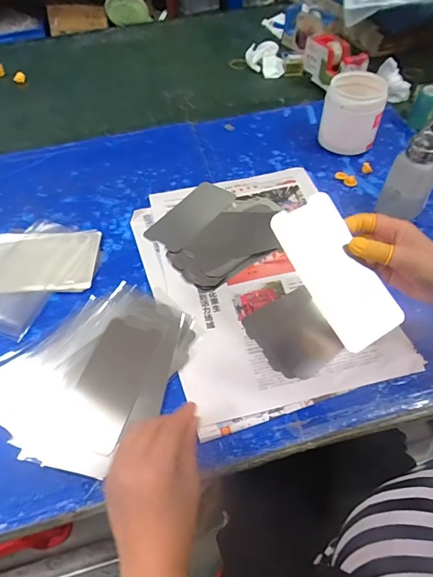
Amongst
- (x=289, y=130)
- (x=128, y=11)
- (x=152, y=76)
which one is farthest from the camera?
(x=128, y=11)

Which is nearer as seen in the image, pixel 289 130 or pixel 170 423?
pixel 170 423

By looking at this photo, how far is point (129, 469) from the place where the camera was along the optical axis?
0.958 feet

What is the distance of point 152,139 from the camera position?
74.9 centimetres

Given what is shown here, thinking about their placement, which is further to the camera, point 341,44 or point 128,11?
point 128,11

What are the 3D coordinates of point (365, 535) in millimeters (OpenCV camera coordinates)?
(93, 154, 241)

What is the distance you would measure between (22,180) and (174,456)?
57.4 cm

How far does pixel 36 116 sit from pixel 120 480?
2.472 feet

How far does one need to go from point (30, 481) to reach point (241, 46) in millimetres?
1000

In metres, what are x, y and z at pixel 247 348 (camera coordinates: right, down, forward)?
(0.038, 0.073, 0.474)

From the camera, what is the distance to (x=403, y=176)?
529 mm

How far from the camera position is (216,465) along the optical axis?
15.60 inches

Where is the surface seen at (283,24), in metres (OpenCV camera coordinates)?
(0.163, -0.645, 0.941)

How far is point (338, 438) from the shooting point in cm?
41.5

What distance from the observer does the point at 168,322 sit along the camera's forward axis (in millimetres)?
498

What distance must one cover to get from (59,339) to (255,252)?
0.952 feet

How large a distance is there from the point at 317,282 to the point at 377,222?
9.0cm

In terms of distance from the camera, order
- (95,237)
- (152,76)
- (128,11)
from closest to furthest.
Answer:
1. (95,237)
2. (152,76)
3. (128,11)

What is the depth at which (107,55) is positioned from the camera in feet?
3.020

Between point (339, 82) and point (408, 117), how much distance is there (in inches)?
7.38

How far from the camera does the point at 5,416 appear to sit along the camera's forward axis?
434 millimetres

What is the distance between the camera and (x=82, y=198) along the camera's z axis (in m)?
0.645

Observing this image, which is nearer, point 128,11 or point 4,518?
point 4,518
